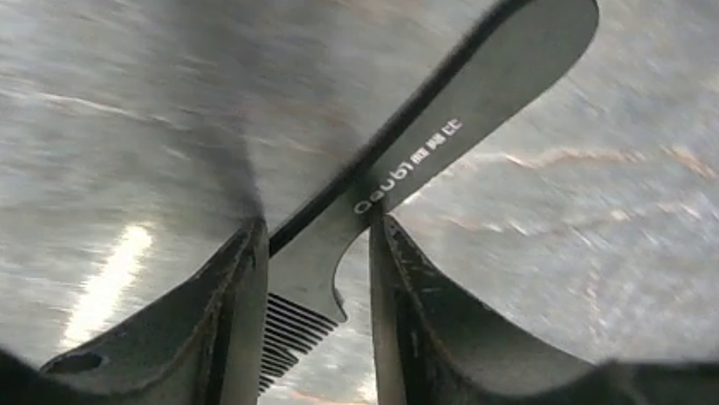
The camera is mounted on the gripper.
> Forward gap along the approach axis between gripper tips and the slim black handled comb? (in centimeters)
2.0
> Is the slim black handled comb found on the right side of the jaws from the camera's view?
Yes
